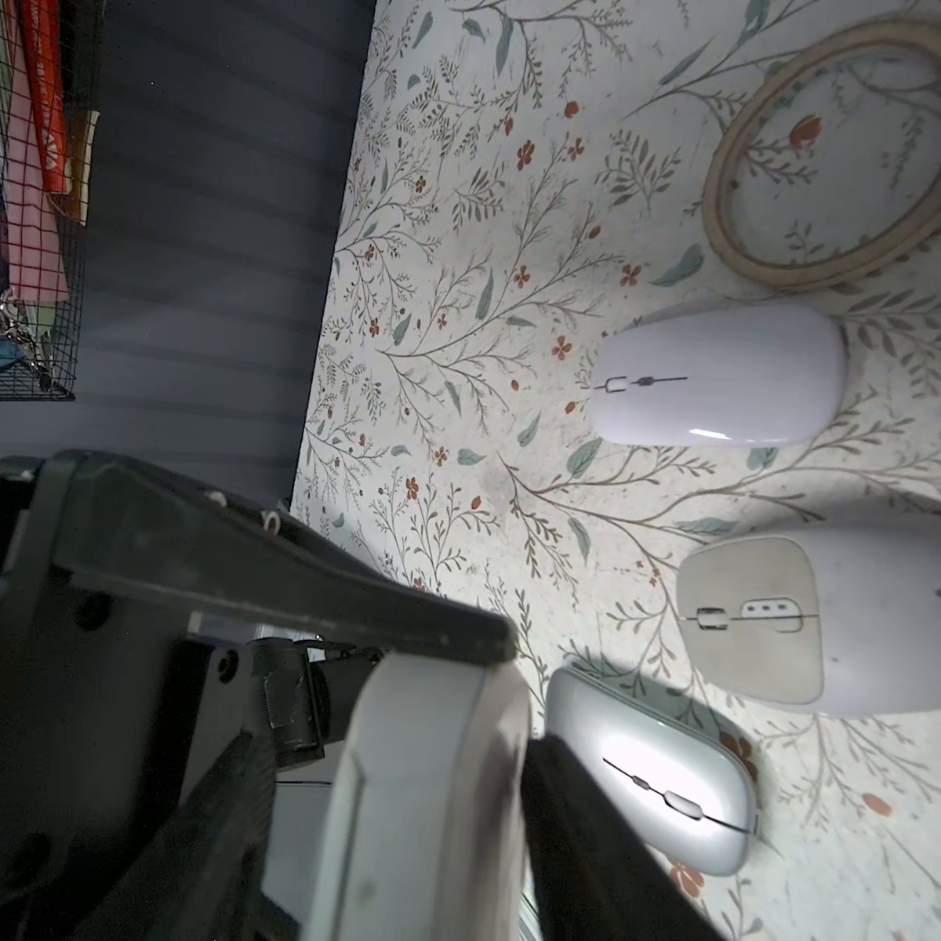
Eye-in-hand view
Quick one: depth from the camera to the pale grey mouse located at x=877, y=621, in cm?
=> Approx. 17.2 centimeters
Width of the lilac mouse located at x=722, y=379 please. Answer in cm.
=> Approx. 5.7 centimeters
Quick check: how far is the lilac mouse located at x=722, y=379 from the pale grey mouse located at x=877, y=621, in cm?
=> Approx. 10.0 centimeters
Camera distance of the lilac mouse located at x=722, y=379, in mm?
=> Approx. 226 millimeters
